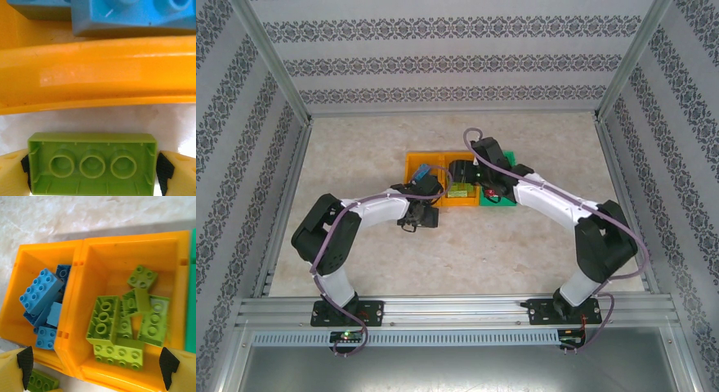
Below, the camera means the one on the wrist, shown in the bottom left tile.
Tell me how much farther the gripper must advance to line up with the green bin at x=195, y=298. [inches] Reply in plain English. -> Measured along the approach axis, the fingertips are short of the green bin at x=195, y=298 by 2.1 in.
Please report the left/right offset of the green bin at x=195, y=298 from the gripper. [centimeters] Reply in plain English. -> For the fingers to line up with the green bin at x=195, y=298, the hand should shift 8.6 cm right.
